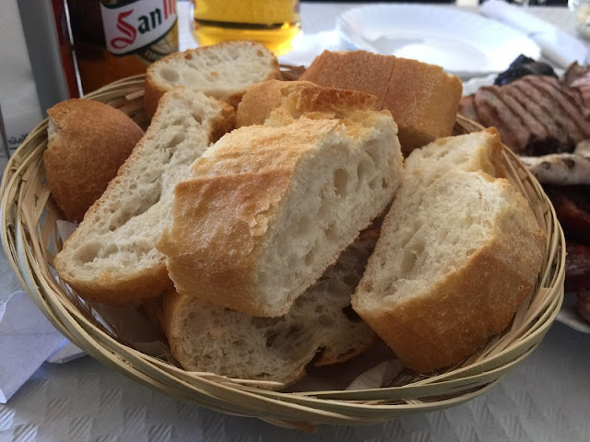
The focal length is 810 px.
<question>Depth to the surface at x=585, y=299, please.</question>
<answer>Roughly 38.4 cm</answer>
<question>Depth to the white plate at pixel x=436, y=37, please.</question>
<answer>Roughly 67.9 cm</answer>
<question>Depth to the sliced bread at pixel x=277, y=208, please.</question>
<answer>Roughly 30.5 cm</answer>
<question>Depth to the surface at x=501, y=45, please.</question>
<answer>Roughly 64.6 cm</answer>
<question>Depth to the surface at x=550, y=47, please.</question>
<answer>Roughly 66.0 cm</answer>
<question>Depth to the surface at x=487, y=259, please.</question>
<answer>Roughly 32.9 cm</answer>
